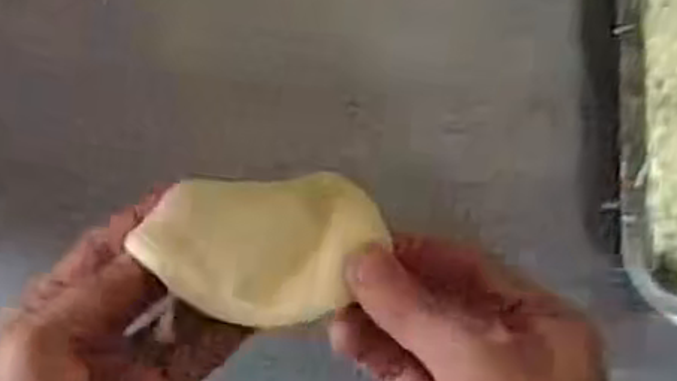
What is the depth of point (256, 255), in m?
0.37
